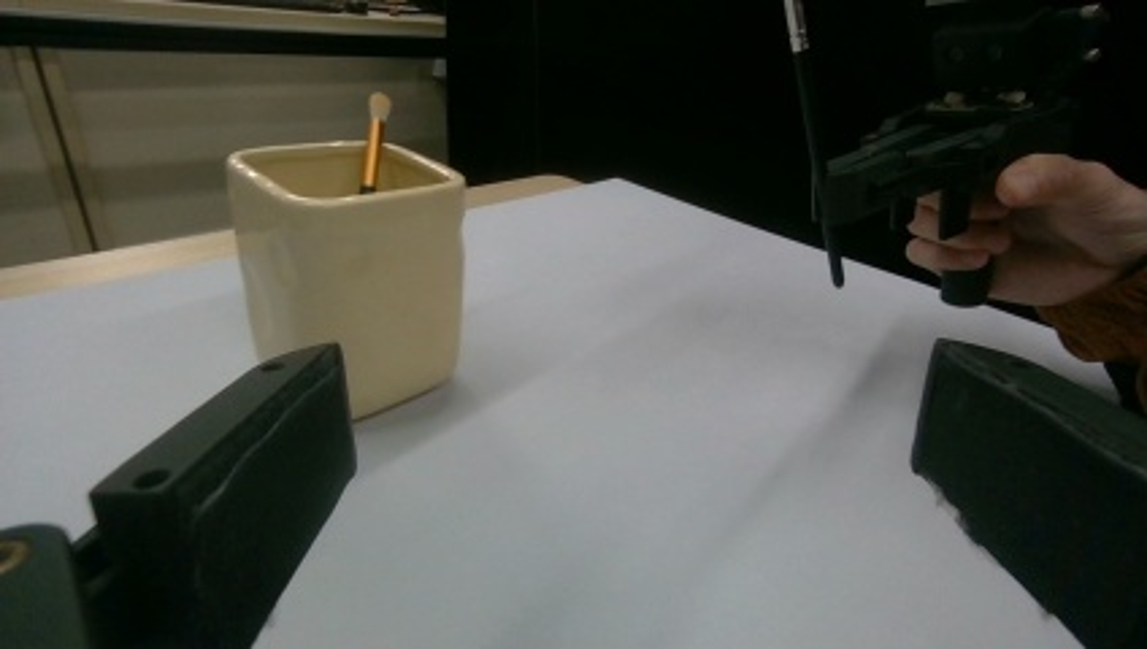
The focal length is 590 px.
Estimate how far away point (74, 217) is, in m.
1.188
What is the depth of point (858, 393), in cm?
35.7
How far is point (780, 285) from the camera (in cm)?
48.5
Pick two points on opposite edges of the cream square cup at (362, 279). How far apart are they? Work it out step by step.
Physical size ≈ 9.4 cm
Edges: (244, 279), (461, 279)
Size in the image = 461 - 244 = 217 px
